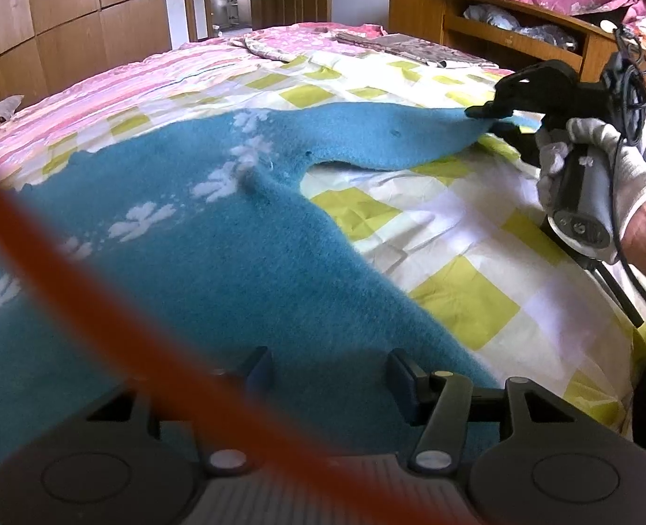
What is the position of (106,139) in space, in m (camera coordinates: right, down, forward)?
(-0.290, -0.167, 0.383)

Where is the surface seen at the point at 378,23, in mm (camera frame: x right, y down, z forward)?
(349, -1549, 1866)

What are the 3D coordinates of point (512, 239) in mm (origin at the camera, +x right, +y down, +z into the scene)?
(144, -18, 240)

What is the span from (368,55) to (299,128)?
1.766 feet

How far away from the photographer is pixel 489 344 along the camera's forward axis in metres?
0.18

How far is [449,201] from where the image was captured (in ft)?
0.88

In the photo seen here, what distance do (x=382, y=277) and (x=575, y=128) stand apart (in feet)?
0.62

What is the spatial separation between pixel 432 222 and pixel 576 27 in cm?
116.2

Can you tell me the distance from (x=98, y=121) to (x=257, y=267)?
48.7 cm

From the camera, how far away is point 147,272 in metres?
0.20

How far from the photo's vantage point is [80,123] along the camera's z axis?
483 millimetres

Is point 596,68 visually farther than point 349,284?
Yes

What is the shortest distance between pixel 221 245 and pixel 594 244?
0.808 feet

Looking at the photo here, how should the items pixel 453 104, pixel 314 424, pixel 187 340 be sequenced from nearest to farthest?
1. pixel 314 424
2. pixel 187 340
3. pixel 453 104

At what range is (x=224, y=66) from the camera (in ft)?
2.12

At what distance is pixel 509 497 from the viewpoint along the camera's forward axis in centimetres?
4.3

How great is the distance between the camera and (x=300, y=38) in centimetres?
89.8

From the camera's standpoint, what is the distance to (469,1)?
1.08 m

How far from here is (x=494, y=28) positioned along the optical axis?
998mm

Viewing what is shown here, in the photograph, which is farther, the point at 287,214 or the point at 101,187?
the point at 101,187

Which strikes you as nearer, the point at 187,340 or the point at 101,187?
the point at 187,340

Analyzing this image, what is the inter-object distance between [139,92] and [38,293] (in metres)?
0.56

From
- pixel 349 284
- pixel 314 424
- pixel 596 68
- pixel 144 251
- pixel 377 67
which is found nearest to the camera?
pixel 314 424
